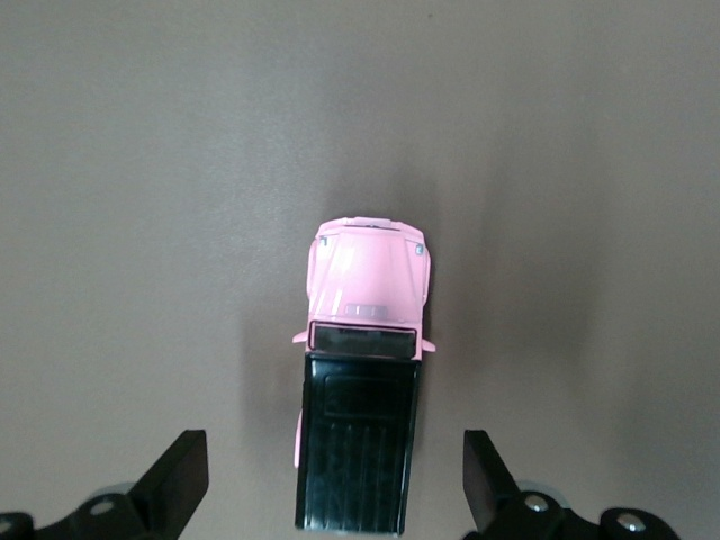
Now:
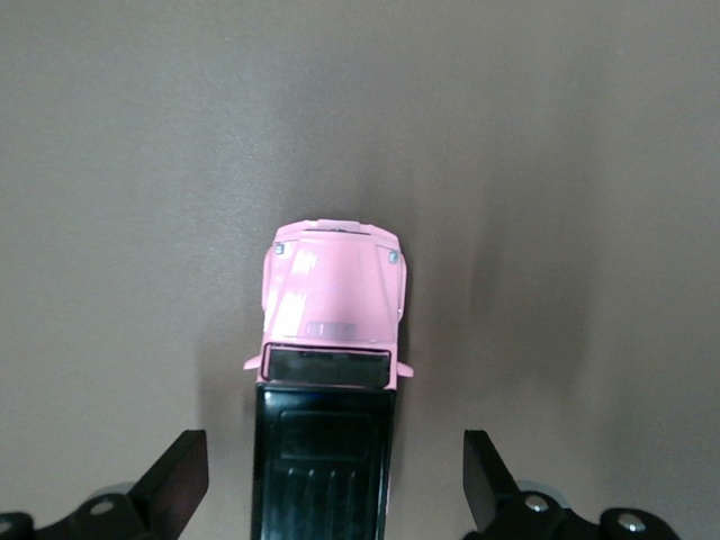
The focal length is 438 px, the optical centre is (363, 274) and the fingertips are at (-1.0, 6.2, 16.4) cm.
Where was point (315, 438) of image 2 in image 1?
[353, 399]
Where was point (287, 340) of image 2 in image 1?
[328, 319]
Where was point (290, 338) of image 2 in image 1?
[331, 317]
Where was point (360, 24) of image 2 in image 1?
[392, 46]
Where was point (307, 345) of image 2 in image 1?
[346, 323]
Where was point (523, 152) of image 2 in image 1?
[534, 157]
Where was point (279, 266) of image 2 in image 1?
[322, 256]
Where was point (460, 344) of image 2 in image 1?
[477, 327]
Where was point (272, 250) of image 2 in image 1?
[316, 243]
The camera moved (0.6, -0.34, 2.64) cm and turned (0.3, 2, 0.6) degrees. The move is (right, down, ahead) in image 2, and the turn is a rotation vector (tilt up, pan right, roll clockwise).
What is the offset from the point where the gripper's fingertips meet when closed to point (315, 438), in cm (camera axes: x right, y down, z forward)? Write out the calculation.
Match in image 1: (353, 399)
Lens distortion: small
Without the rotation = (353, 399) rotated by (-0.3, -2, -0.6) degrees = (339, 402)
Disparity in y = 402 - 438 = -36 px
Pixels from centre = 402 - 274 = 128 px
Depth = (focal length × move down - pixels from centre × move ahead) / disparity = (438 × (-0.34) - 128 × 2.64) / (-36) = (-148.92 - 337.92) / (-36) = -486.84 / (-36) = 13.5 cm
Right of the camera = (x - centre x) × depth / focal length = (315 - 363) × 13.5 / 438 = -1.5 cm
Down from the camera = (y - centre y) × depth / focal length = (438 - 274) × 13.5 / 438 = 5.1 cm
From the fingertips = (right, down, depth) - fingertips = (-1.5, 5.1, 13.5) - (-1.0, 6.2, 16.4) = (-0.5, -1.1, -2.9) cm
If I closed now, would that point be between the fingertips? maybe
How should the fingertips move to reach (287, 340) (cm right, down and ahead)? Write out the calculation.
Match in image 1: (328, 319)
Lens distortion: small
Without the rotation = (328, 319) rotated by (-0.3, -2, -0.6) degrees = (313, 322)
Disparity in x = 313 - 287 = 26 px
Pixels from centre = 313 - 363 = -50 px
Depth = (focal length × move right - pixels from centre × move ahead) / disparity = (438 × 0.6 - (-50) × 2.64) / 26 = (262.8 - (-132)) / 26 = 394.8 / 26 = 15.2 cm
Right of the camera = (x - centre x) × depth / focal length = (287 - 363) × 15.2 / 438 = -2.6 cm
Down from the camera = (y - centre y) × depth / focal length = (340 - 274) × 15.2 / 438 = 2.3 cm
From the fingertips = (right, down, depth) - fingertips = (-2.6, 2.3, 15.2) - (-1.0, 6.2, 16.4) = (-1.6, -3.9, -1.2) cm
If I closed now, would that point be between the fingertips? no
